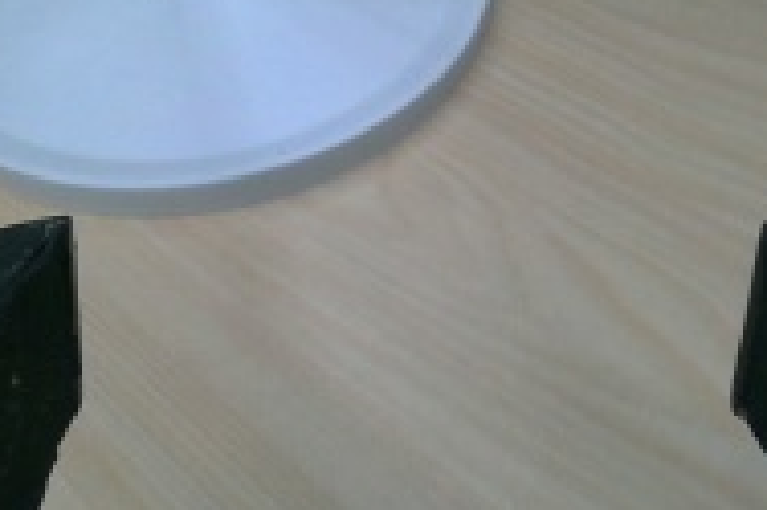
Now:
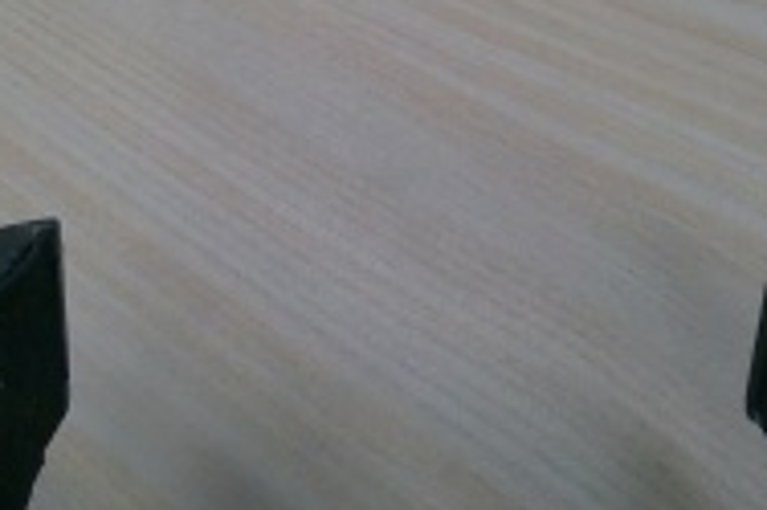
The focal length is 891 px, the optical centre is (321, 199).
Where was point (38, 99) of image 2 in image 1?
[153, 454]
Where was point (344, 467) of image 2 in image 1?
out of view
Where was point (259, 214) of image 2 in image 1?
out of view
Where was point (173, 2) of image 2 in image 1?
[258, 377]
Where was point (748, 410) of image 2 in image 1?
on the gripper
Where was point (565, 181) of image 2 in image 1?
out of view
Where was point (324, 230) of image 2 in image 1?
out of view
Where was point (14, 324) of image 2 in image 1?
on the gripper
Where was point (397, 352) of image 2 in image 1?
out of view
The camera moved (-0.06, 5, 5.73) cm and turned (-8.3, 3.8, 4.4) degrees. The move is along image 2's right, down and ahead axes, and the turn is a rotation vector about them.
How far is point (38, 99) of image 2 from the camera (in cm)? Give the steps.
Same point in image 1: (153, 454)
Lens distortion: small
Without the rotation = (153, 454) rotated by (8.3, -3.8, -4.4) degrees = (112, 336)
Disparity in y = 336 - 99 = 237 px
Pixels from centre = 336 - 199 = 137 px
Depth = (focal length · move down - pixels from centre · move ahead) / disparity = (891 · 5 - 137 · 5.73) / 237 = (4455 - 785.01) / 237 = 3669.99 / 237 = 15.5 cm
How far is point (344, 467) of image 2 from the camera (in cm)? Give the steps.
Same point in image 1: out of view, so can't triangulate
Depth by eye ≈ 11.7 cm
